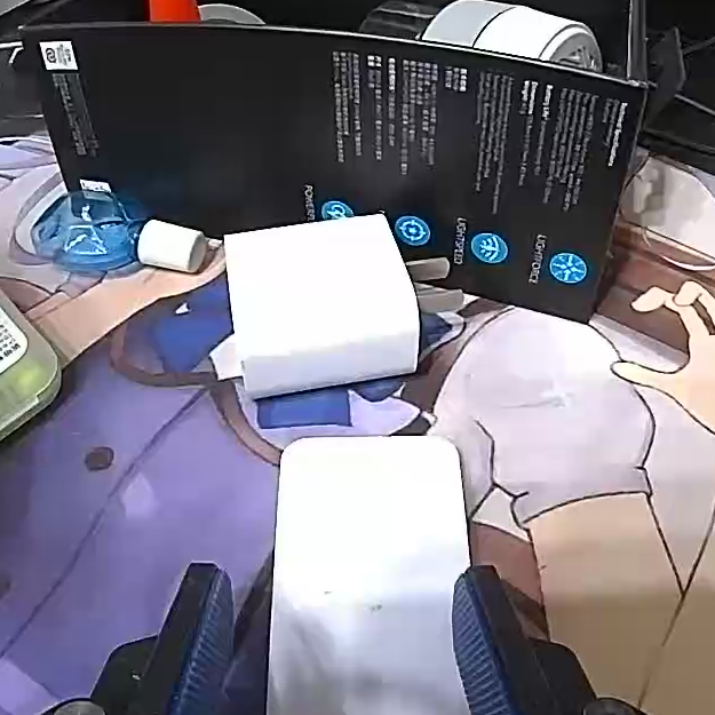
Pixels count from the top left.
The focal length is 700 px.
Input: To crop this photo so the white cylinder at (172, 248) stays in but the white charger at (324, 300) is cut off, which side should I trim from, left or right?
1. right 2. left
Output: 1
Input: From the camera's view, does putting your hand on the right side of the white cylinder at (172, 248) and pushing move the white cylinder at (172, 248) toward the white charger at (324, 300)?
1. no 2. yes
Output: 1
